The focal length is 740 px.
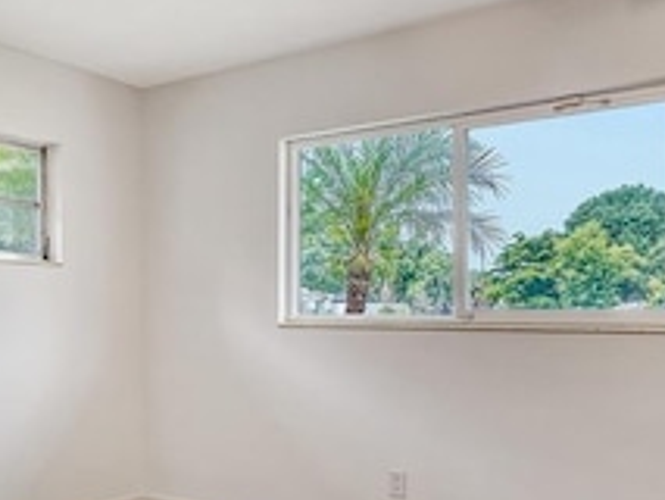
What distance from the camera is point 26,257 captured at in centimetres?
372

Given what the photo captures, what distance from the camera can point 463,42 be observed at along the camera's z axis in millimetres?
3413

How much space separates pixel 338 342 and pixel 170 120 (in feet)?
5.51

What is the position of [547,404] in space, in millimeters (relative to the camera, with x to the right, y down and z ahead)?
(871, 649, 3097)

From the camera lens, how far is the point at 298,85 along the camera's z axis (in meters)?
3.87

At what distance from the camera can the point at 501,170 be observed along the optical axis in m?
3.37

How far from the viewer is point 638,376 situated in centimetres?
294

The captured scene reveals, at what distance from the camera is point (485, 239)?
11.1 feet

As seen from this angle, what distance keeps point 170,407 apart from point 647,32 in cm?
300

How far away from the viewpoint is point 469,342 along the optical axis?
330 centimetres

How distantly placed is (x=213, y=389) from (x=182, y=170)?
126 cm

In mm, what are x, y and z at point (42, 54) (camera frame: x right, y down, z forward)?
(-1521, -999, 3772)

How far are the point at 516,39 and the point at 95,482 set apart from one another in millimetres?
3095

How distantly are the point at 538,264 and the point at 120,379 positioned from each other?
240 centimetres

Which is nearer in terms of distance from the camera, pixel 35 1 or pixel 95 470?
pixel 35 1

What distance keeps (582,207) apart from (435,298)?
0.76m

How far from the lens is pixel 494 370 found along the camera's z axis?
3.23m

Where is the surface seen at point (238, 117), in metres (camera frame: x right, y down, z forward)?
(-0.53, -0.71, 4.05)

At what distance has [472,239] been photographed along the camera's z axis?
3.41m
